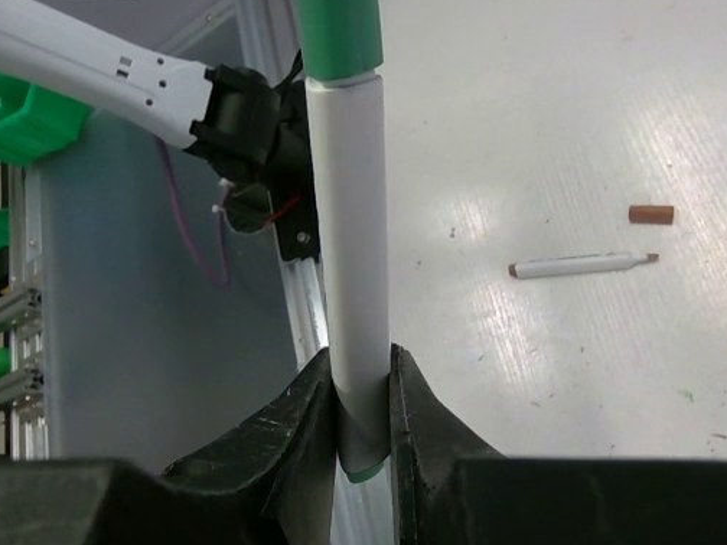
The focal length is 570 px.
**what depth is pixel [227, 2] at
(Unit: centimeters)**
Around 74.5cm.

**depth of pixel [472, 26]
(Unit: centimeters)**
Approximately 54.6cm.

**What's the range from the camera to pixel [374, 229]? (Unit: centimeters)**
Depth: 10.2cm.

**From pixel [659, 289], how far is pixel [374, 229]? (Unit: centimeters)**
Looks like 37.5cm.

**Depth ordering question: pixel [659, 289] in front of pixel [152, 244] relative to the camera?**
yes

